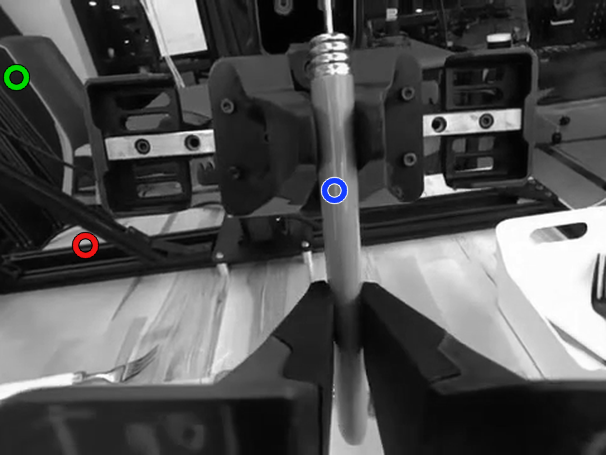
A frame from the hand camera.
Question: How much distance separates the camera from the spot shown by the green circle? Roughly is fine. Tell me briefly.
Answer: 1.9 meters, roughly.

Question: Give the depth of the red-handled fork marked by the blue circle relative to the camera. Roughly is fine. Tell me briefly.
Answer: 0.1 meters from the camera.

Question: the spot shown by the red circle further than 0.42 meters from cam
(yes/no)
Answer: Yes

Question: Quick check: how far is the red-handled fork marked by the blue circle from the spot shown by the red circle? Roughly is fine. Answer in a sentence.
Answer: My estimate is 0.6 meters.

